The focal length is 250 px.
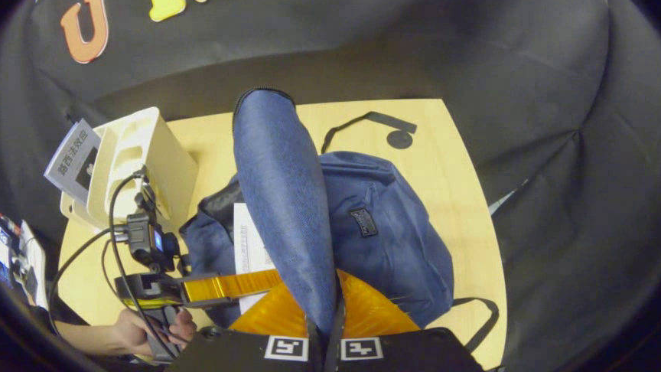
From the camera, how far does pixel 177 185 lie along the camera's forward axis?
0.436m

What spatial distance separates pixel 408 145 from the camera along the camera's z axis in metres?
0.510

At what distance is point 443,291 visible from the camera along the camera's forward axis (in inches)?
11.65

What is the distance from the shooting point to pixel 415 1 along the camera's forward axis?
318mm

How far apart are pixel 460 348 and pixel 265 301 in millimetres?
86

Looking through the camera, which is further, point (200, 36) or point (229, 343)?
point (200, 36)

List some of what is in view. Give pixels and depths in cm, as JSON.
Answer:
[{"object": "table", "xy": [456, 188], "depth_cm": 44.3}, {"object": "bookshelf", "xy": [143, 158], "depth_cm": 34.1}, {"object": "blue schoolbag", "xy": [388, 242], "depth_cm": 34.8}]

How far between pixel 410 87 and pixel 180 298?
0.635 m

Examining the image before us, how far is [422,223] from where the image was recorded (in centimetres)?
35.4

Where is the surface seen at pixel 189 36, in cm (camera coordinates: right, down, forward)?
(-30.8, -37.5, 39.8)

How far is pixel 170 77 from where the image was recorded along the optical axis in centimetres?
49.3

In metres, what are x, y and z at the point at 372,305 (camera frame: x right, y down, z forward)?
(0.019, 0.061, 0.101)

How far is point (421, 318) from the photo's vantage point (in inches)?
11.15

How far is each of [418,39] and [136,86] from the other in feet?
2.433

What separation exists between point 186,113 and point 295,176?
2.272ft

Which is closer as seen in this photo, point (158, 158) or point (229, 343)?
point (229, 343)

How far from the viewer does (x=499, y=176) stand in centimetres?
73.4
